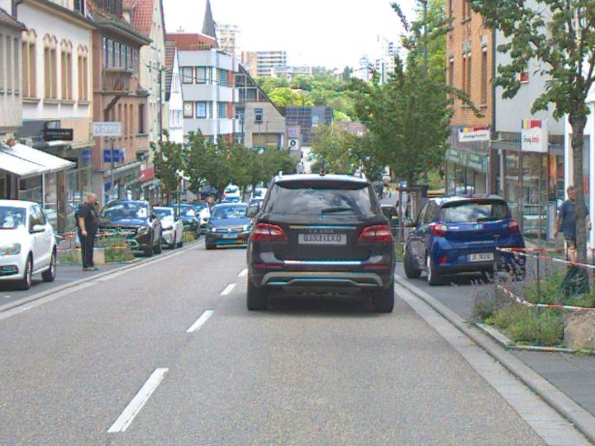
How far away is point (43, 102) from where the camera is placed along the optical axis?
4692 cm

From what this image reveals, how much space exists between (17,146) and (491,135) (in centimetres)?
1441

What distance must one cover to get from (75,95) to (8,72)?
16.9m

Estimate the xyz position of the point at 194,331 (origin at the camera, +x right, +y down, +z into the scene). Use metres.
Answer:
(-1.10, 1.11, 14.37)

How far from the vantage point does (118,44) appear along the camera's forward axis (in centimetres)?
6678

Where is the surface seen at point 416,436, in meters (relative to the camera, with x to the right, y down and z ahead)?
(0.75, 1.27, 8.34)

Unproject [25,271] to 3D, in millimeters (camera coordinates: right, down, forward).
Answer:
(-4558, 763, 22514)

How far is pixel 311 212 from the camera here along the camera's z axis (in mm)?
16400

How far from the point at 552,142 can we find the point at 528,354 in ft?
77.8

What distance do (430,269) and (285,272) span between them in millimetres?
7277

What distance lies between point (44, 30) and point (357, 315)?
32.8 meters

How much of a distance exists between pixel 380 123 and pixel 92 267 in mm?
8927

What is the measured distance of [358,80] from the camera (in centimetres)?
3527

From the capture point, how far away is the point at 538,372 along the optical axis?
1122 cm

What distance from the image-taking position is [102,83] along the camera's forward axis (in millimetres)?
61483

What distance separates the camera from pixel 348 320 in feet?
52.3

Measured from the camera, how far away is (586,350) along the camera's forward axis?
12.3 m

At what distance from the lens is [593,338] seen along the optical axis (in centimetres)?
1251
